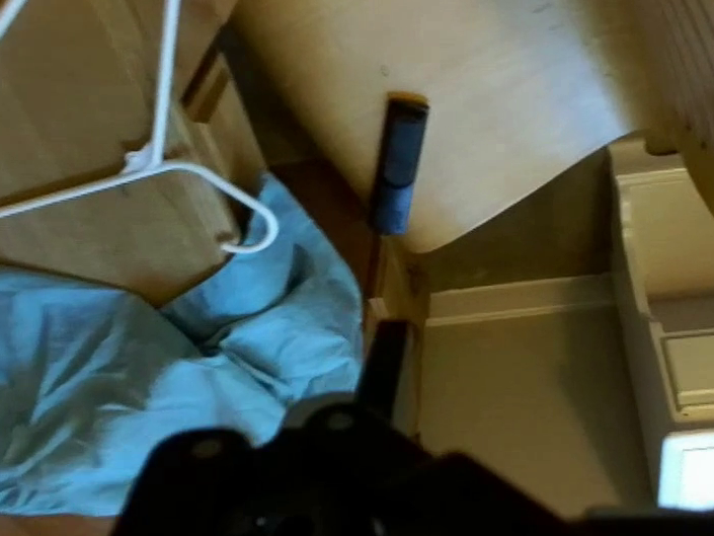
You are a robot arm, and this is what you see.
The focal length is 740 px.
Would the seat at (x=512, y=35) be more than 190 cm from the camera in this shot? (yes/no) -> No
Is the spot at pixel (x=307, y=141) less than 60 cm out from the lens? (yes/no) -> No
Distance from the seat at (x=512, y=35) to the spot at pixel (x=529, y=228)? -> They're about 76.3 cm apart.
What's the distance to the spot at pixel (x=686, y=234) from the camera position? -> Maybe 133.1 cm.
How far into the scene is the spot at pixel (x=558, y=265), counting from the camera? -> Around 164.2 cm.
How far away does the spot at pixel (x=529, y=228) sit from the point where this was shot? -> Depth: 157.1 cm.
